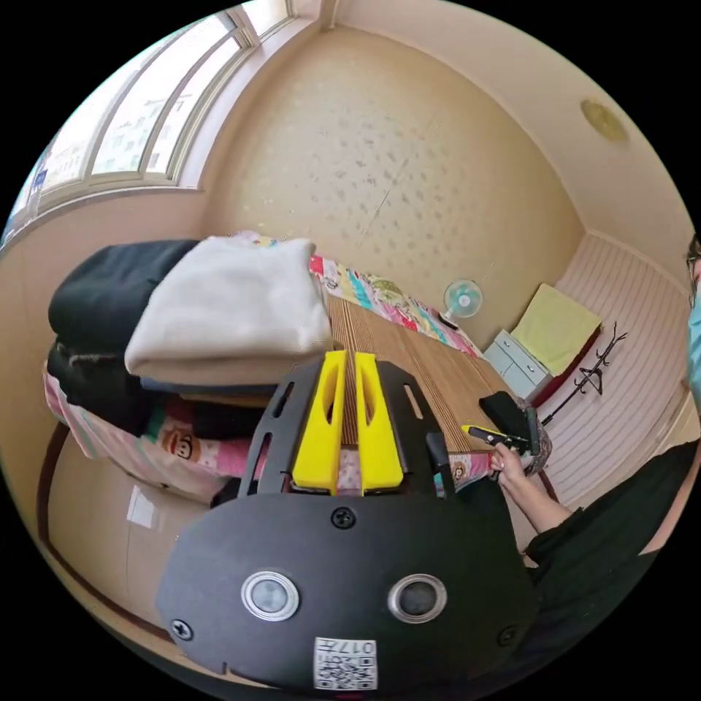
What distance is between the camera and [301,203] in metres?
1.325

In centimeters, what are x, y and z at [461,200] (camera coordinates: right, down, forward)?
(96.4, -140.7, 136.0)

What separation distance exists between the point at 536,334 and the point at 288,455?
114.71 inches

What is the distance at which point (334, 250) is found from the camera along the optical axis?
62.62 inches

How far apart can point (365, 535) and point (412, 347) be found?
1020 mm

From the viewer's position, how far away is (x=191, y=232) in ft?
3.845

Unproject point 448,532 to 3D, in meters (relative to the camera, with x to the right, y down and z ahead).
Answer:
(0.026, 0.048, 0.041)

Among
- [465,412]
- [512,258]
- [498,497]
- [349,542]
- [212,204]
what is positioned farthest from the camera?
[512,258]

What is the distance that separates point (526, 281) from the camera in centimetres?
186.0

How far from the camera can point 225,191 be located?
3.715ft

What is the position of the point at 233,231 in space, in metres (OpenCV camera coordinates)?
(-1.012, -1.066, 1.355)

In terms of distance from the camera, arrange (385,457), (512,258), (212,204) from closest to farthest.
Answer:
(385,457) → (212,204) → (512,258)

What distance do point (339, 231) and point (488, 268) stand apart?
5.067ft

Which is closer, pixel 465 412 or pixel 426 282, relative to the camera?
pixel 465 412

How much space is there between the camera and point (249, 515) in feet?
0.144

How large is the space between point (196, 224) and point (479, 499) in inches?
93.78

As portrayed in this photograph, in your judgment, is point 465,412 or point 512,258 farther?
point 512,258

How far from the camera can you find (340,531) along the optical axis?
0.140ft

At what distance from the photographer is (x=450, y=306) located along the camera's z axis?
5.708 feet

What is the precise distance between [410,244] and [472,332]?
1305 millimetres

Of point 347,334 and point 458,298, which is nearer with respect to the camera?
point 347,334

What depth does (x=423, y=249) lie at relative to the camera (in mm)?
1638

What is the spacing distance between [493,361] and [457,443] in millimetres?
2192
